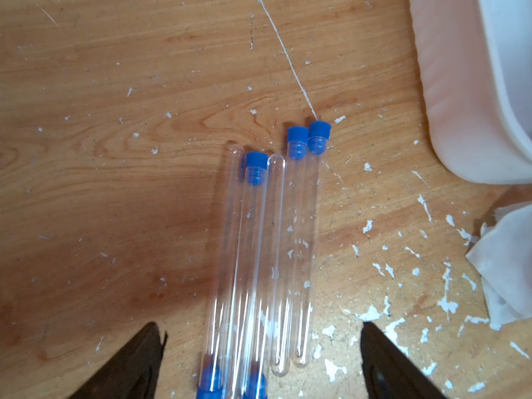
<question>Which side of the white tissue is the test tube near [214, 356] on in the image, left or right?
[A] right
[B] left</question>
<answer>[B]</answer>
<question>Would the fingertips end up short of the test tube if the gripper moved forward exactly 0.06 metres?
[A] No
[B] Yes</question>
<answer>[A]</answer>
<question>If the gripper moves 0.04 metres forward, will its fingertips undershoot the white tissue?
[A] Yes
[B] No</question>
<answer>[A]</answer>
